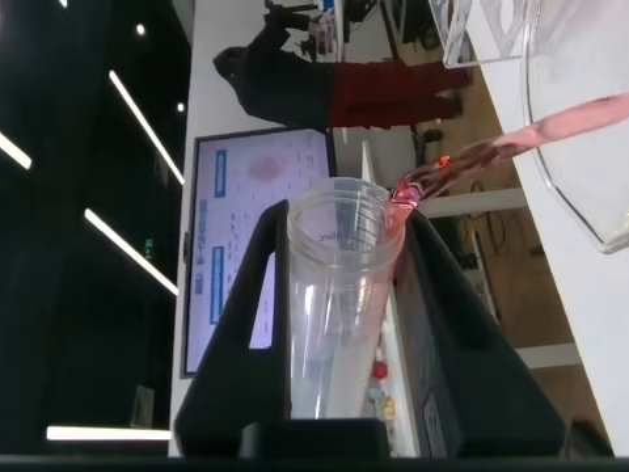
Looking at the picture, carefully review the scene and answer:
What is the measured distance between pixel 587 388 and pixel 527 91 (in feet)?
5.46

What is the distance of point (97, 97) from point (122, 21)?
3.303ft

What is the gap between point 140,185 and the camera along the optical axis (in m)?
5.29

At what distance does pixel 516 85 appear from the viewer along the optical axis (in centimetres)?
35.4

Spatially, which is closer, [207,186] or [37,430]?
[207,186]

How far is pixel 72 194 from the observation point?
446.4 centimetres

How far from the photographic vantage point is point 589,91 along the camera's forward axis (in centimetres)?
26.1

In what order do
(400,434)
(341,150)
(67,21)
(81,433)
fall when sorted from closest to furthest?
(400,434)
(341,150)
(67,21)
(81,433)

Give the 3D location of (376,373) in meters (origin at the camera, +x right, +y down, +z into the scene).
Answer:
(0.273, 0.602, 1.866)

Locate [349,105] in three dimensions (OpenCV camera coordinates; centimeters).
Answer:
(19.2, -72.4, 235.1)

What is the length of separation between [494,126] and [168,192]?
4.59 m

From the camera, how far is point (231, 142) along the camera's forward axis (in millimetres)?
3508

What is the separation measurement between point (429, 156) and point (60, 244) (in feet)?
12.45

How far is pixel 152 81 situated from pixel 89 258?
7.688 feet

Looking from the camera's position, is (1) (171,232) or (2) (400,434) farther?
(1) (171,232)

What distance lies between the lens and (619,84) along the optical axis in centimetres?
23.5

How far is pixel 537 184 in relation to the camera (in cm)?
33.7

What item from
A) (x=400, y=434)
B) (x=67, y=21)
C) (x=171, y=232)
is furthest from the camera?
(x=171, y=232)

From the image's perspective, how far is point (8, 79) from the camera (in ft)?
12.59

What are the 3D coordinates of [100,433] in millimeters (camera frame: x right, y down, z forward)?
(-2603, 2396, 5053)

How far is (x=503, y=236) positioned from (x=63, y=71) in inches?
176.20

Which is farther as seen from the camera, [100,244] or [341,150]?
[100,244]

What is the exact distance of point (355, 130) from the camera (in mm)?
3936
